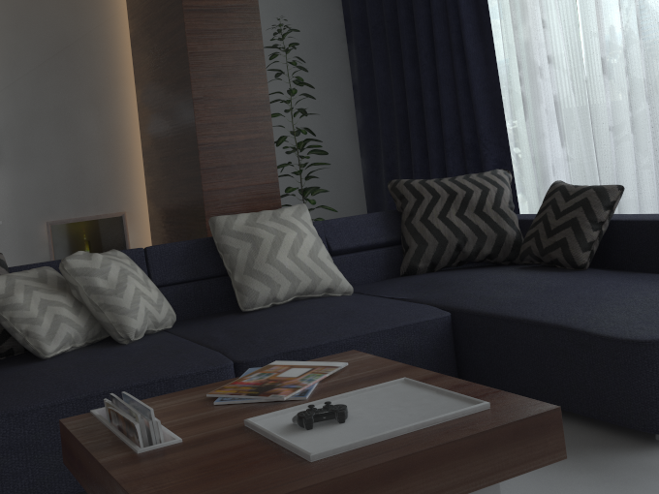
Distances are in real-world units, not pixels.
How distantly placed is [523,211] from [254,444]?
11.5ft

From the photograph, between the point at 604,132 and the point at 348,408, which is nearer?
the point at 348,408

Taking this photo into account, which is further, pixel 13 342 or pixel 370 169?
pixel 370 169

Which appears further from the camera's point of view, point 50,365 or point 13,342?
point 13,342

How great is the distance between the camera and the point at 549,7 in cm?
445

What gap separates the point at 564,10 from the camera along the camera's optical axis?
4380 millimetres

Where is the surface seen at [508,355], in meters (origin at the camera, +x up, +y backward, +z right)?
(-0.35, -2.89, 0.58)

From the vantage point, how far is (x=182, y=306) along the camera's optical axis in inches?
139

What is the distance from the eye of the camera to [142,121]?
538 centimetres

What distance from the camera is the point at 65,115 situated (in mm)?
5358

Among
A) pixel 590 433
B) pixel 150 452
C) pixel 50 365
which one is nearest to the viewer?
pixel 150 452

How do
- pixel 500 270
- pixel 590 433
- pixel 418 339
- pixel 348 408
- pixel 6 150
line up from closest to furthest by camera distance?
pixel 348 408 → pixel 590 433 → pixel 418 339 → pixel 500 270 → pixel 6 150

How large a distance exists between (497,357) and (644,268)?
33.9 inches

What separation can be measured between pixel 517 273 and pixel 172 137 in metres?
2.31

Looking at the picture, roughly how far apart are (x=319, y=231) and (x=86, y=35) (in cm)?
253

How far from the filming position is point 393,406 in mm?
1846

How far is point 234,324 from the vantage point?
3.19 metres

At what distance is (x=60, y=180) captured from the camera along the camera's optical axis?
17.6ft

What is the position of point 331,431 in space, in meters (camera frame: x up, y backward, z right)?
(-0.35, -1.73, 0.00)

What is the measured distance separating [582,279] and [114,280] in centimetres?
169

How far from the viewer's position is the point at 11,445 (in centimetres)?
237

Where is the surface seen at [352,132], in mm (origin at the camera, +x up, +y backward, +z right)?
(837, -6219, 167)

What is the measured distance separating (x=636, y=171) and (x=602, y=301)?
5.13ft
